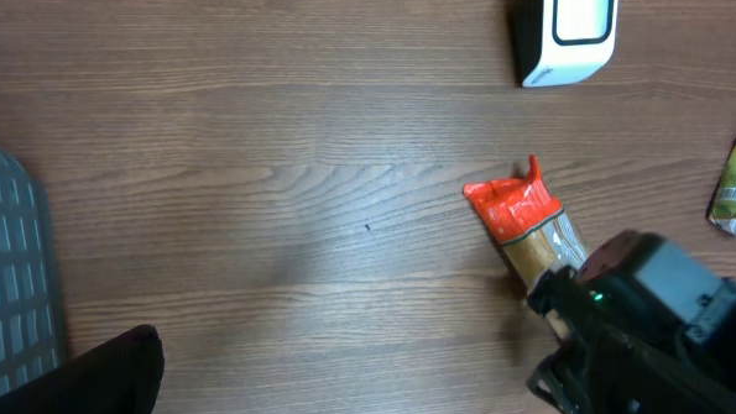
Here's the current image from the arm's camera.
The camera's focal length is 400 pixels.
How far into the scene is the surface at (194, 64), counting from the camera?

415 millimeters

Could you estimate how far the surface at (176, 314) is from the camera?

395 millimeters

Find the depth of the surface at (186, 93).

411 millimeters

